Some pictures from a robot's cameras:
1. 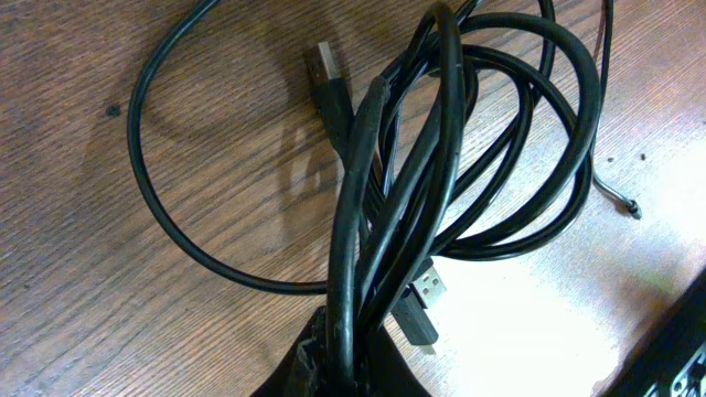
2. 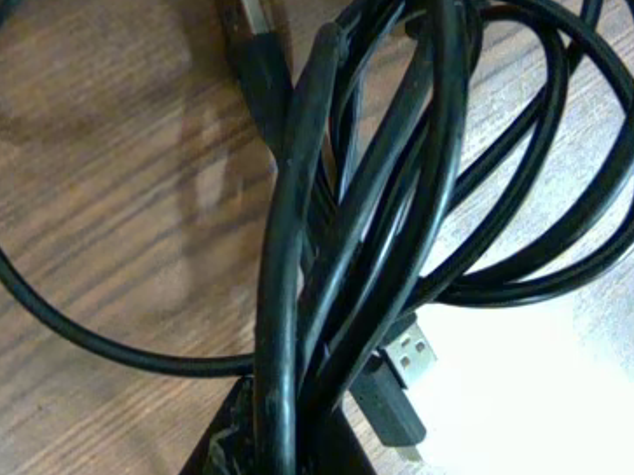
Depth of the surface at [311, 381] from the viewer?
About 8.3 centimeters.

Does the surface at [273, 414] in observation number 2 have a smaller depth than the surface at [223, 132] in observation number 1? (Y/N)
Y.

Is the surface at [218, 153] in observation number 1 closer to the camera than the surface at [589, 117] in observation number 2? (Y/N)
Y.

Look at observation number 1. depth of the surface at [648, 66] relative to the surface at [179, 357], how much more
About 10.1 centimeters.

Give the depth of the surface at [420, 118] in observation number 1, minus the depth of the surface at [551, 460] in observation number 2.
-8.4 centimeters.

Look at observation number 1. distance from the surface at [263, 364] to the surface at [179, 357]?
About 3.4 centimeters.

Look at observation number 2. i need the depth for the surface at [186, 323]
About 14.8 centimeters.

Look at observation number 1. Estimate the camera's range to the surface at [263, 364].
About 15.2 centimeters.

